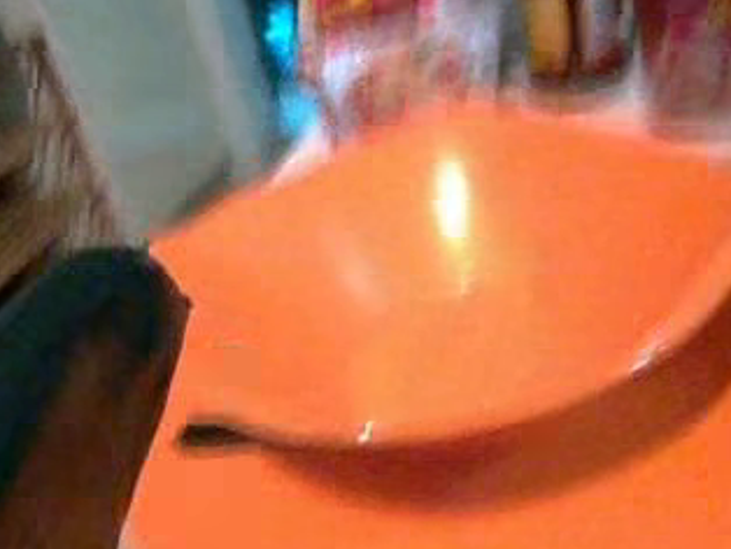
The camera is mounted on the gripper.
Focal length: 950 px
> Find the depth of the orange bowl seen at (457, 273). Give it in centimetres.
Estimated at 34.6cm.
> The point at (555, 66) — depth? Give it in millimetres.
504mm or so.
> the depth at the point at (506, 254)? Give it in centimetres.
About 34.2cm.
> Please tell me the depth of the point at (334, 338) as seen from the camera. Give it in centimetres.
I'd say 32.7cm.
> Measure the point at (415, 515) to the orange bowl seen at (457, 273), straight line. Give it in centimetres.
~10.8cm
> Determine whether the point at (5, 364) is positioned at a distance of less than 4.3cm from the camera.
No
